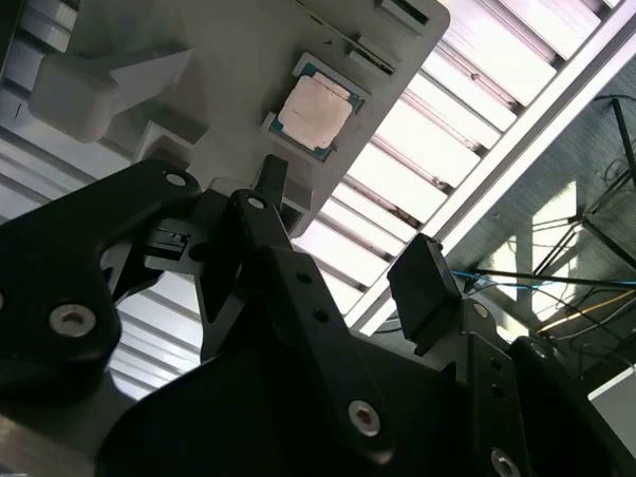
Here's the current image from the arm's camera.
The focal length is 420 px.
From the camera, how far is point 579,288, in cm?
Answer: The depth is 136.1 cm.
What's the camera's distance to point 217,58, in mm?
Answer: Depth: 293 mm.
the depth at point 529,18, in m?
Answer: Roughly 0.284 m.
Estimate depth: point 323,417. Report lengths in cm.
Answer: Roughly 6.2 cm.
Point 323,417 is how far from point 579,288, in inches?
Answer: Around 61.6 in.
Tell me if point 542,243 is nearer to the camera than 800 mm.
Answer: nope
